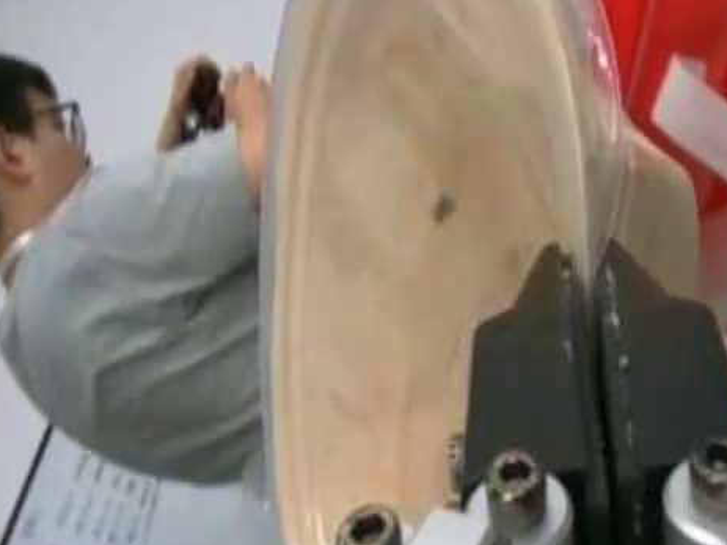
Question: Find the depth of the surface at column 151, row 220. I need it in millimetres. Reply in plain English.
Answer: Depth: 1021 millimeters.

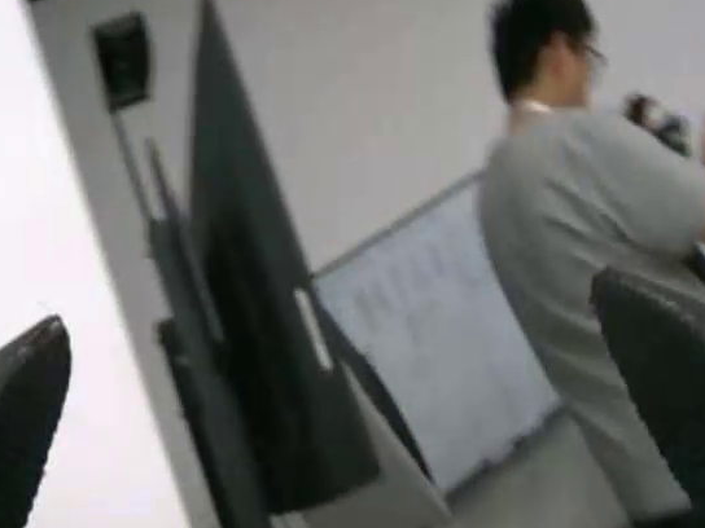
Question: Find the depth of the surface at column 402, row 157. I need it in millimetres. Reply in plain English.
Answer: Depth: 3383 millimeters.

